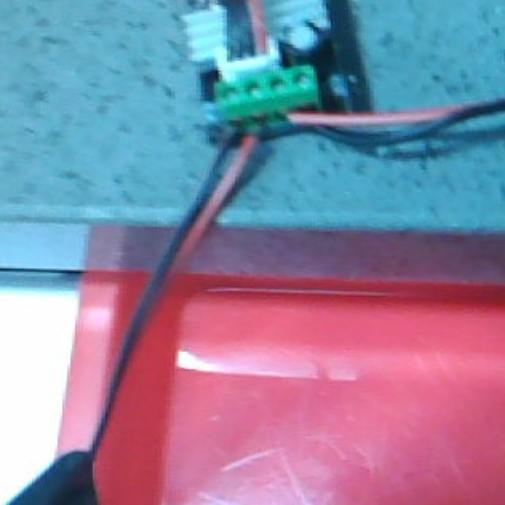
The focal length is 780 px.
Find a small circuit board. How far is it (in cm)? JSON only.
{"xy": [307, 67], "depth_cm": 16.8}
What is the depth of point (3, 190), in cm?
18.6
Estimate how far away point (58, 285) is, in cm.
28.5
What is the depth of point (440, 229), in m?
0.167
